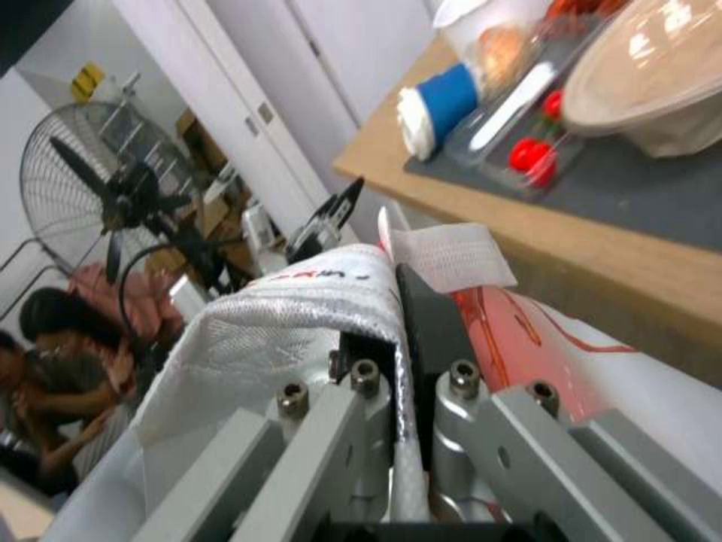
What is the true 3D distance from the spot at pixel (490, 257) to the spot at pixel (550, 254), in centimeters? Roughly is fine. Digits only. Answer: 17
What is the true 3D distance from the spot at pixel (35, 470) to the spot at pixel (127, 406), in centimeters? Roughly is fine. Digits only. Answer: 32
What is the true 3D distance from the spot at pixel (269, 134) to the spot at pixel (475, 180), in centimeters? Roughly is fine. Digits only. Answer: 76
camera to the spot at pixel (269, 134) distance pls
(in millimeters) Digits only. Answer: 1068
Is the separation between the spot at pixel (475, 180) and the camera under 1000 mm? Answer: Yes.
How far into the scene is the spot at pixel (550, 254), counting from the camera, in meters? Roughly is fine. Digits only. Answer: 0.33
